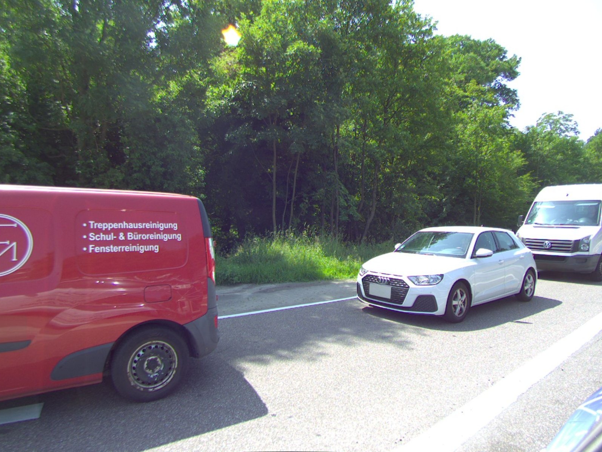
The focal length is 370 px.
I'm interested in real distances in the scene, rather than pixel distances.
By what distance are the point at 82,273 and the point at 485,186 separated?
109 ft

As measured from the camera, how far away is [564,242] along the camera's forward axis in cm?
975

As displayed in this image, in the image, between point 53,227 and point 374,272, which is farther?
point 374,272

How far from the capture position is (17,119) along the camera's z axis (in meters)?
9.61

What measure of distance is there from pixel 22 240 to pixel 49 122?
33.1 ft

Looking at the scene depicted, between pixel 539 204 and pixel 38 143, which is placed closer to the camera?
pixel 38 143

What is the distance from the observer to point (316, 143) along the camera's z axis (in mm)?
15299

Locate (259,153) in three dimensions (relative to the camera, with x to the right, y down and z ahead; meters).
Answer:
(-2.11, -3.47, 18.55)

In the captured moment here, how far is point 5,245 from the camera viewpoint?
2.66 meters

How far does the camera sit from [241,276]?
9.21 m

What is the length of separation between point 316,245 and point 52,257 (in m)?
9.31

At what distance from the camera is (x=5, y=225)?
2681mm

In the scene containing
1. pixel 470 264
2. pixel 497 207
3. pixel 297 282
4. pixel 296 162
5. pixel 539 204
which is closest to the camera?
pixel 470 264

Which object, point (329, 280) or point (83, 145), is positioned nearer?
point (329, 280)

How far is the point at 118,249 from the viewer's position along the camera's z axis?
3.05 m

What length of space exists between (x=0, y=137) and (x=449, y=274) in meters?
10.6

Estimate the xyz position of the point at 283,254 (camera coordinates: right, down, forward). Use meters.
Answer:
(-0.52, 0.79, 10.99)

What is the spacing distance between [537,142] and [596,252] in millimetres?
40016

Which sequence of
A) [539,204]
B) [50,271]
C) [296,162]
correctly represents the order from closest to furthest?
[50,271] → [539,204] → [296,162]

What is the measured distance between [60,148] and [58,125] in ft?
2.27

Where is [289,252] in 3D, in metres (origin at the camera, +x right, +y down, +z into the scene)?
(-0.34, 0.77, 11.09)

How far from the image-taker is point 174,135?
11826 mm

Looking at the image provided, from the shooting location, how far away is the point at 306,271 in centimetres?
990
